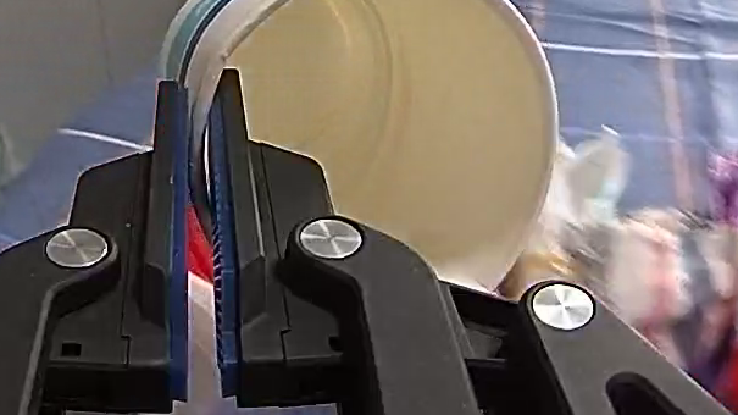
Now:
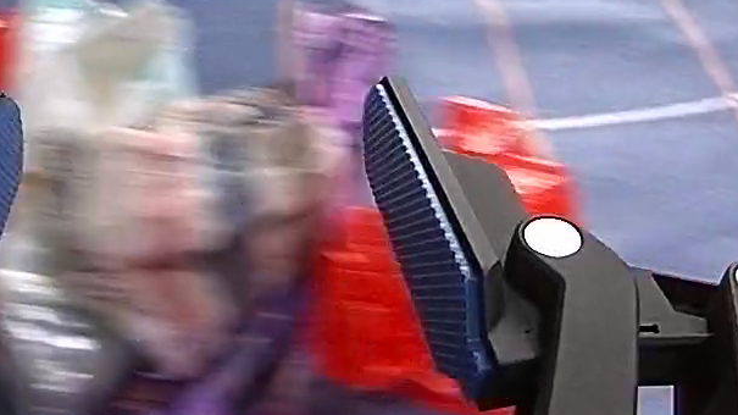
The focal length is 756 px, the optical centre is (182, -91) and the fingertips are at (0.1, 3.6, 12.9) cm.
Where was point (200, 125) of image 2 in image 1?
[673, 228]
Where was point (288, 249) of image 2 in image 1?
[719, 323]
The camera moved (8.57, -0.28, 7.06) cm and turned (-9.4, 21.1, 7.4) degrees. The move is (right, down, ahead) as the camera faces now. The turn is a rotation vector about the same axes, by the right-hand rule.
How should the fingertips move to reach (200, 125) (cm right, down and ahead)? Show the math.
In image 1: (673, 228)
Lens distortion: too large to triangulate
Estimated depth ≈ 19.0 cm
Right of the camera ≈ 0.5 cm
Down from the camera ≈ 5.6 cm
From the fingertips = (right, down, depth) - fingertips = (0.5, 5.6, 19.0) - (0.1, 3.6, 12.9) = (0.4, 2.0, 6.1) cm
Between the fingers? no
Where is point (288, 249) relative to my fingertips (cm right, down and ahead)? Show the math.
In image 1: (719, 323)
Lens distortion: too large to triangulate
Estimated depth ≈ 17.1 cm
Right of the camera ≈ 2.6 cm
Down from the camera ≈ 8.3 cm
From the fingertips = (right, down, depth) - fingertips = (2.6, 8.3, 17.1) - (0.1, 3.6, 12.9) = (2.5, 4.7, 4.2) cm
Between the fingers? no
